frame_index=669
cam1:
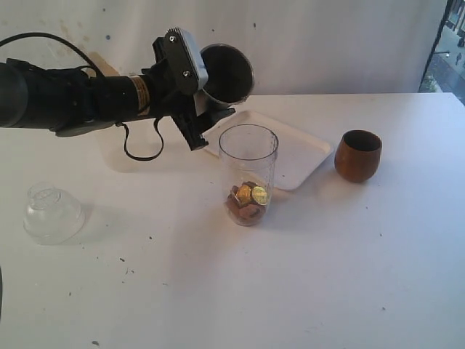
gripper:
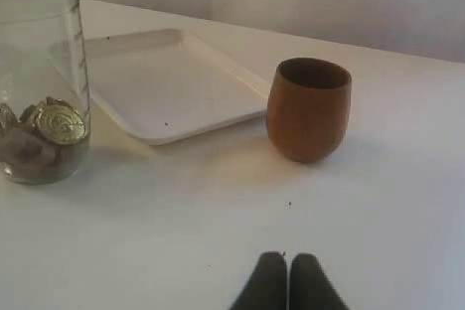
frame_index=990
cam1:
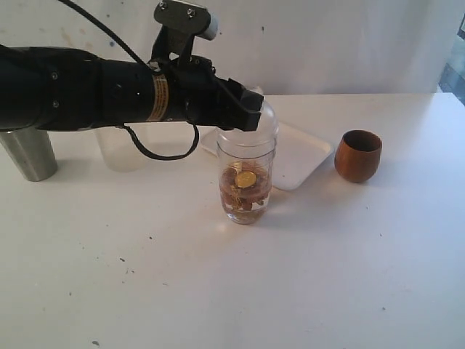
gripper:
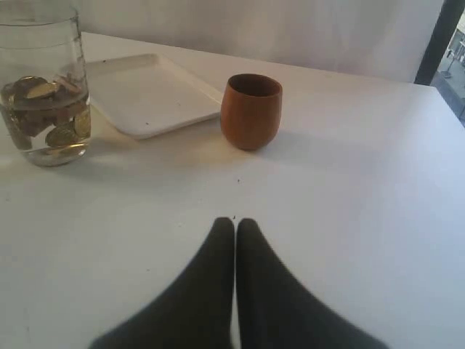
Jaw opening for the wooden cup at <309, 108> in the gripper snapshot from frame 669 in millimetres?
About 72 millimeters
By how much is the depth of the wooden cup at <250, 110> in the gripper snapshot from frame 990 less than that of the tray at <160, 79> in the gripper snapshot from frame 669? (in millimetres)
148 millimeters
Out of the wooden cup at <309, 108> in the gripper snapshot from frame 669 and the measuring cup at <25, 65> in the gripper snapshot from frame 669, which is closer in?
The measuring cup
